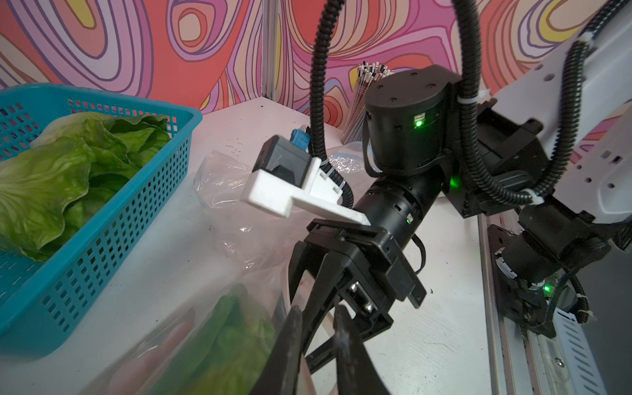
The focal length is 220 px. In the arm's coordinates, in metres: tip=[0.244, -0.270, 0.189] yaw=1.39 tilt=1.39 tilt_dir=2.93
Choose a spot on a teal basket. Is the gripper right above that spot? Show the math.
Teal basket: at (102, 260)
Going straight down, the gripper lands: below the picture
Offset right in the picture: about -0.203 m
Offset up in the picture: about 0.097 m
Picture right, in the arm's axes = (cos(yaw), sin(yaw)) = (cos(1.39), sin(1.39)) = (0.180, 0.984)
Picture up, in the arm's axes = (-sin(yaw), cos(yaw)) = (-0.984, 0.180)
Move = offset right * picture right + offset up * picture up = -0.203 * (0.180, 0.984) + 0.097 * (-0.984, 0.180) = (-0.132, -0.182) m
Target = tip + move = (0.244, -0.270) + (-0.132, -0.182) = (0.112, -0.452) m
Distance to move = sqrt((-0.132)^2 + (-0.182)^2) = 0.225 m
Lined up (within 0.02 m)? 0.225 >= 0.02, so no
